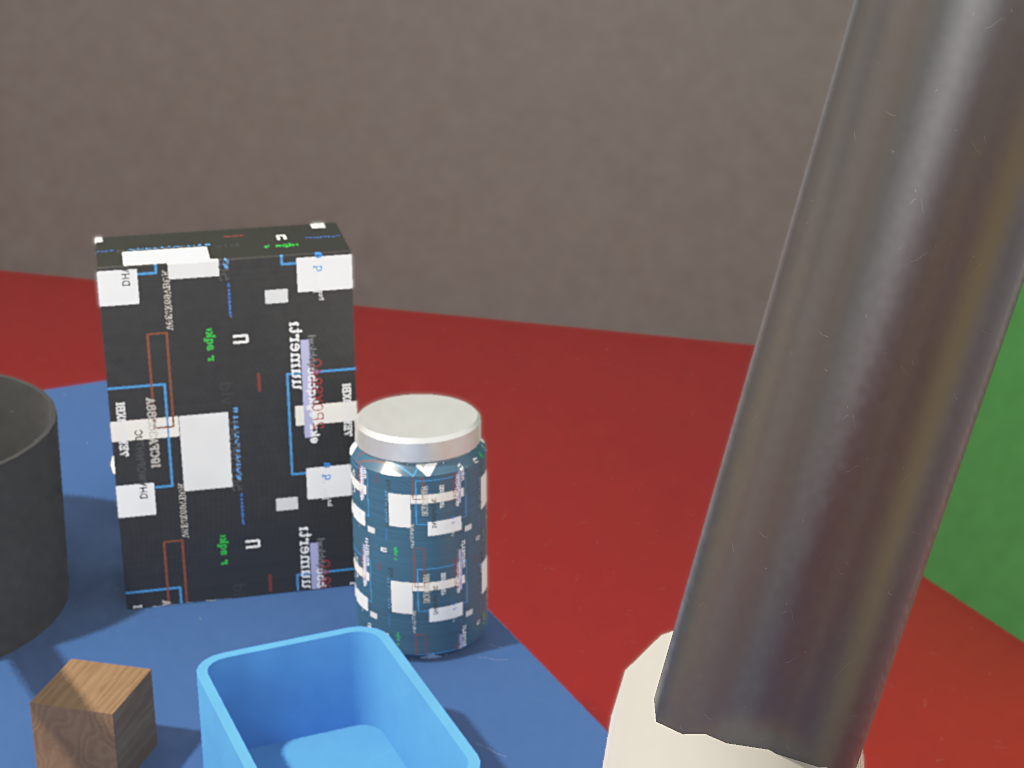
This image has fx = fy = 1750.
distance camera the box near (230,410)
Roughly is fine. Tell me briefly.
Answer:
Close to 101 centimeters.
what is distance of the block near (94,717) to the camera
Roughly is fine. Tell me briefly.
Answer:
About 85 centimeters.
Which is nearer in depth, the jar near (420,523) or point (95,154)? Tell me briefly.
Answer:
It looks like the jar near (420,523) is nearer.
Estimate how far from the lens point (415,648) is. Roughly is fine. Tell me briefly.
Answer:
98 centimeters, roughly.
Which one is more in the foreground, point (553,288) or point (199,391)? Tell me briefly.
Answer:
That would be point (199,391).
